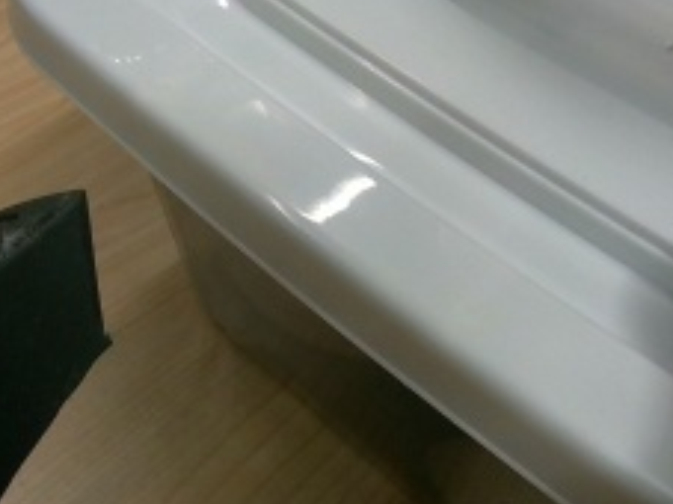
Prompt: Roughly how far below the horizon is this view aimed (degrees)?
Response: 58°

